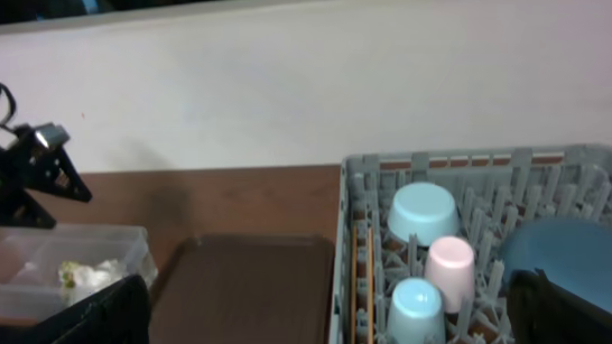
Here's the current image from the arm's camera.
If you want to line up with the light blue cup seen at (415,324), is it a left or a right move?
Right
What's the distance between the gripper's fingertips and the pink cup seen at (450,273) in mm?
417 mm
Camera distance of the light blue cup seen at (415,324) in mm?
413 mm
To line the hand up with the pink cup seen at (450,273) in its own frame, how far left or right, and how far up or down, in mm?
164 mm to the right / 242 mm down
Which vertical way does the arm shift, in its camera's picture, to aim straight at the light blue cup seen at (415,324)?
Down
